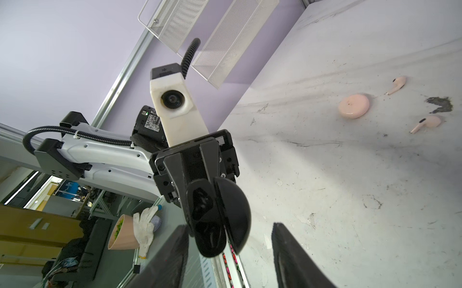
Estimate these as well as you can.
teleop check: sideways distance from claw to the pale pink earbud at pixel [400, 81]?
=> right: 0.299 meters
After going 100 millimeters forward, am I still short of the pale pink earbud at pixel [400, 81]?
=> yes
